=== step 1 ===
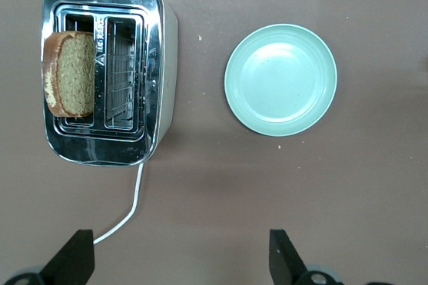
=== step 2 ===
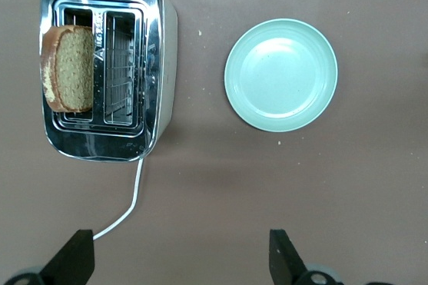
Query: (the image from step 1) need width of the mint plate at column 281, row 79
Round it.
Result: 20 cm.
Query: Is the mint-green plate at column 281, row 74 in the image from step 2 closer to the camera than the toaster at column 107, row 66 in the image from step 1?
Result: No.
